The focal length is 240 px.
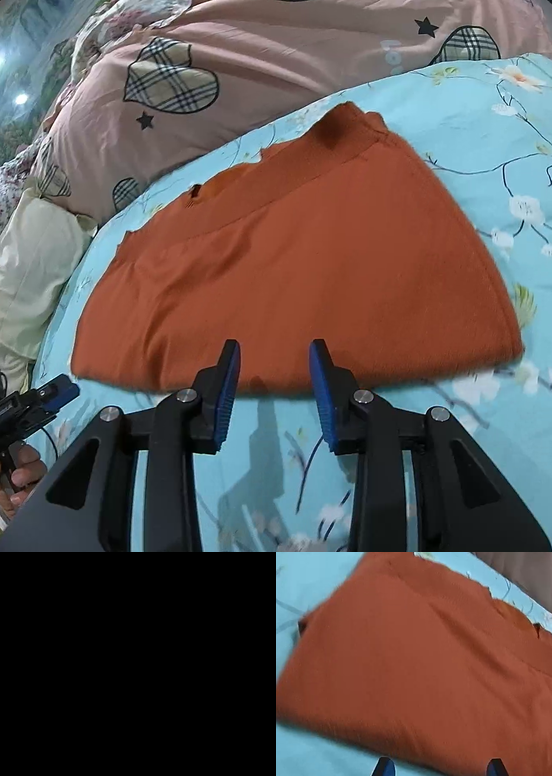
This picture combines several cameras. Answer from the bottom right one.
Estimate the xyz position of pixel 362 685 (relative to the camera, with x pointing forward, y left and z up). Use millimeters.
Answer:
(155, 33, -13)

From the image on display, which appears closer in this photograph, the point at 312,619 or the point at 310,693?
the point at 310,693

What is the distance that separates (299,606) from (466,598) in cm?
22.0

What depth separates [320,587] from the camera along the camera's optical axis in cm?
22.1

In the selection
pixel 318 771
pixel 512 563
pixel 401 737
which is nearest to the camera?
pixel 318 771

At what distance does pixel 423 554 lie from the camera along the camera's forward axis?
14.51 inches

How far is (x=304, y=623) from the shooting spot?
6.47 inches

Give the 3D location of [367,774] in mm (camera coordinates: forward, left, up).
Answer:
(133, 29, -64)

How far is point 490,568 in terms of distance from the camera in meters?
0.46

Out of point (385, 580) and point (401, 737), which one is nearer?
point (401, 737)

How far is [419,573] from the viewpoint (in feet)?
1.01

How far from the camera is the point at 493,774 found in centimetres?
9.5

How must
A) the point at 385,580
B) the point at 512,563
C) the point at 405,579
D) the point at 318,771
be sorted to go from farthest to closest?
the point at 512,563
the point at 405,579
the point at 385,580
the point at 318,771

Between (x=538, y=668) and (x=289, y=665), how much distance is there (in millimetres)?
337

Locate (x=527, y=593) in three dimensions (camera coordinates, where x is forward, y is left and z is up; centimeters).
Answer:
(50.3, -25.2, 17.1)

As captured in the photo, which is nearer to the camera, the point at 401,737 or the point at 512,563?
the point at 401,737

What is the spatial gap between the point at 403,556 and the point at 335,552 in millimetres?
90

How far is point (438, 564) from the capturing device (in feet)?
1.14

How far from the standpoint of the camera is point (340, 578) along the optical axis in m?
0.24

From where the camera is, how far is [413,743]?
0.15 m

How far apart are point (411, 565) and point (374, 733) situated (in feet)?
0.79

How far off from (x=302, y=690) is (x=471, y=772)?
0.13 metres

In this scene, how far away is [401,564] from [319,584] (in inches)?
4.54
